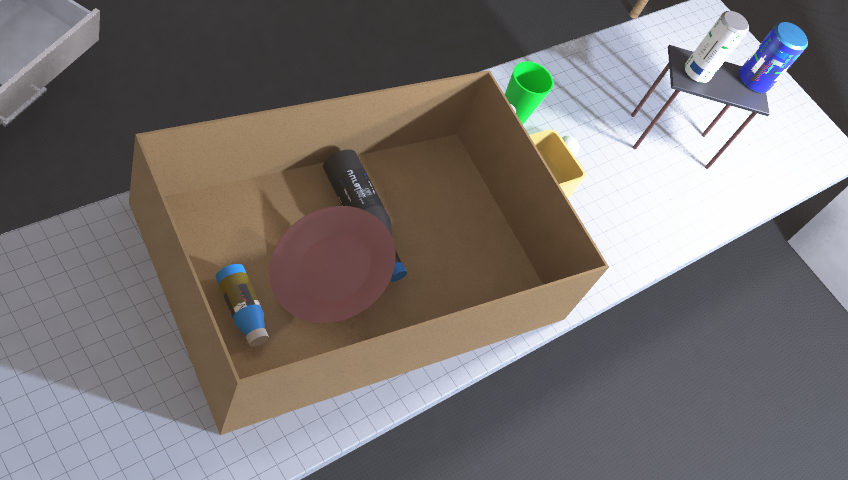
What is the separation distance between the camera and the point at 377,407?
146.3 cm

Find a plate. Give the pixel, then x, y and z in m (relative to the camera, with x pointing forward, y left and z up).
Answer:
[332, 264], at (1.531, 0.141, -0.038)

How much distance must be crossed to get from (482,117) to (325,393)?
574 mm

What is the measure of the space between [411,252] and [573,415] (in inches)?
32.64

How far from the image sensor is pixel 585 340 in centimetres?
239.4

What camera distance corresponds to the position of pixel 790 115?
211.5 cm

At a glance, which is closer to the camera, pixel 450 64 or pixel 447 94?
pixel 447 94

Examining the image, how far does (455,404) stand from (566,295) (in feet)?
2.39

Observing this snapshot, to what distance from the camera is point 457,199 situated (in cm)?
171.7

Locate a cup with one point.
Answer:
(528, 88)

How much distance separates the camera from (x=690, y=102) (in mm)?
2042

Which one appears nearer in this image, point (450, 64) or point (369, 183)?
point (369, 183)

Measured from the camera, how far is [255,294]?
1.47 metres

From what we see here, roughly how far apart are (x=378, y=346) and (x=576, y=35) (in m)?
1.88

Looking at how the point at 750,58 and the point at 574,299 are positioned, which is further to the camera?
the point at 750,58

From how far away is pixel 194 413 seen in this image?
1.38 metres

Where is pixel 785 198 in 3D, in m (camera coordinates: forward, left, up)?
(1.970, -0.715, 0.082)

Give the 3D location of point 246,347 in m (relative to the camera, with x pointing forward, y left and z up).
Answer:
(1.449, 0.258, -0.156)

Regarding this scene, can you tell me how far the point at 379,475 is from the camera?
6.740ft
